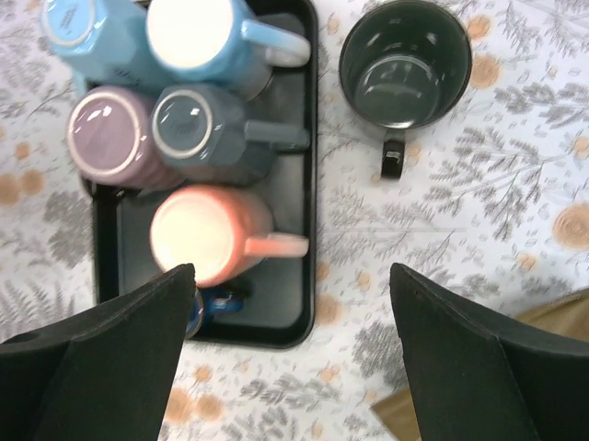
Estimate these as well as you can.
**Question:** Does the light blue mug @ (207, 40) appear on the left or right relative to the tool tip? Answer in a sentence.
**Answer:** To reach the light blue mug @ (207, 40), the hand has to go left.

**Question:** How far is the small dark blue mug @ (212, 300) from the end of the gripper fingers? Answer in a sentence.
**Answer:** Distance from the claw tips to the small dark blue mug @ (212, 300) is estimated at 20.4cm.

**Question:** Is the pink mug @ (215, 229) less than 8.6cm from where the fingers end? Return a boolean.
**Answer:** false

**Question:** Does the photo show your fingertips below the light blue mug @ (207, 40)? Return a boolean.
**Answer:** True.

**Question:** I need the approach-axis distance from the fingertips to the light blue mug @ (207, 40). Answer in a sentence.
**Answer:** The forward distance from the fingertips along the gripper's pointing direction to the light blue mug @ (207, 40) is 20.1cm.

